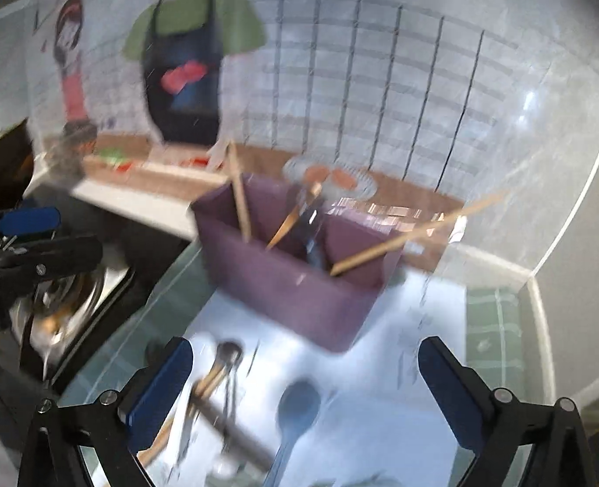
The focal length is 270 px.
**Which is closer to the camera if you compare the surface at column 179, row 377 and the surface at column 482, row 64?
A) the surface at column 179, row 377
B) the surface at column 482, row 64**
A)

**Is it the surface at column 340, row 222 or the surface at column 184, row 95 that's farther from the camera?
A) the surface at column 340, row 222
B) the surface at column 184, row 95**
B)

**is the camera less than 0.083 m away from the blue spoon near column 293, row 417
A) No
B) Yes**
A)

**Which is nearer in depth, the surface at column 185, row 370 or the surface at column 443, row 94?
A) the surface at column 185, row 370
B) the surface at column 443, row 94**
A)

